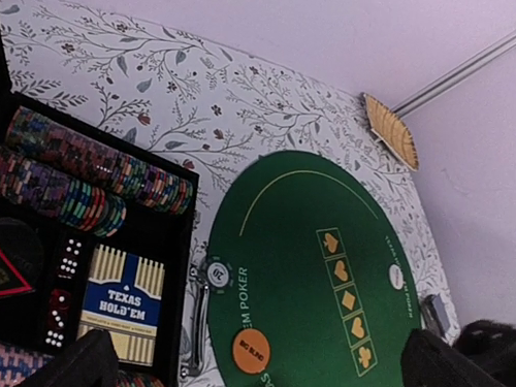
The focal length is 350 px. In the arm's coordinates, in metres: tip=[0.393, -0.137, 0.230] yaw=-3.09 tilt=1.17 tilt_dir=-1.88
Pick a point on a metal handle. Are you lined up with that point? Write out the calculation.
Metal handle: at (191, 369)
Going straight down, the gripper lands at: (86, 357)
Error right in the picture: about 0.095 m
Error up in the picture: about 0.001 m
Picture right, in the arm's axes = (cos(yaw), sin(yaw)) = (cos(-3.09), sin(-3.09)) = (-0.999, -0.052)
Picture up, in the arm's axes = (-sin(yaw), cos(yaw)) = (0.052, -0.999)
Move = error right * picture right + error up * picture up = 0.095 * (-0.999, -0.052) + 0.001 * (0.052, -0.999) = (-0.095, -0.006) m
Target = tip + move = (0.393, -0.137) + (-0.095, -0.006) = (0.298, -0.143) m
Length of the move = sqrt((-0.095)^2 + (-0.006)^2) = 0.095 m
Lined up (within 0.02 m)? 0.095 >= 0.02, so no
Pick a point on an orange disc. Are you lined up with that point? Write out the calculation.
Orange disc: at (251, 344)
Going straight down, the gripper lands at: (86, 357)
Error right in the picture: about 0.169 m
Error up in the picture: about 0.033 m
Picture right, in the arm's axes = (cos(yaw), sin(yaw)) = (cos(-3.09), sin(-3.09)) = (-0.999, -0.052)
Picture up, in the arm's axes = (-sin(yaw), cos(yaw)) = (0.052, -0.999)
Move = error right * picture right + error up * picture up = 0.169 * (-0.999, -0.052) + 0.033 * (0.052, -0.999) = (-0.167, -0.042) m
Target = tip + move = (0.393, -0.137) + (-0.167, -0.042) = (0.226, -0.179) m
Length of the move = sqrt((-0.167)^2 + (-0.042)^2) = 0.172 m
Lined up (within 0.02 m)? 0.172 >= 0.02, so no
